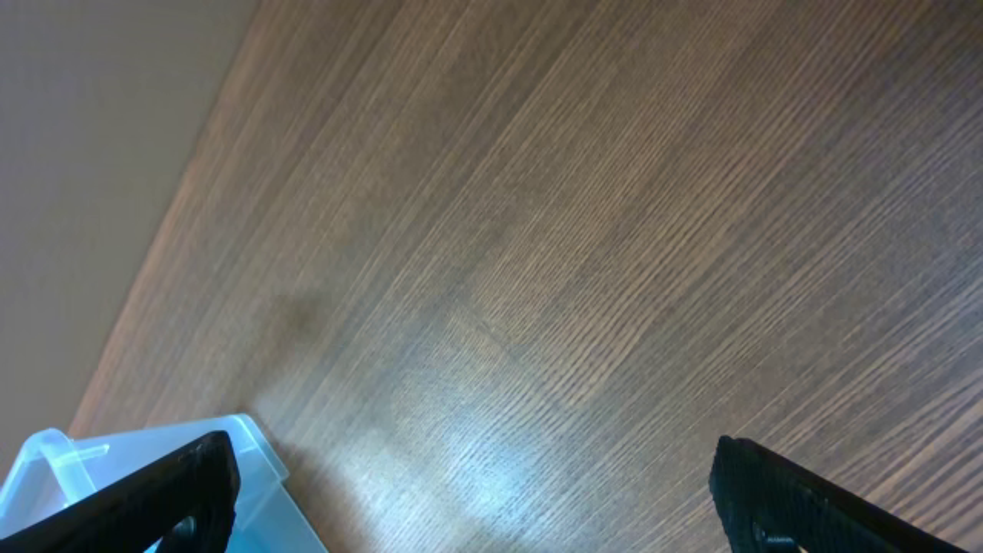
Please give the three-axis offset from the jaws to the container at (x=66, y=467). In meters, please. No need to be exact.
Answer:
Left 0.24 metres, down 0.15 metres and forward 0.14 metres
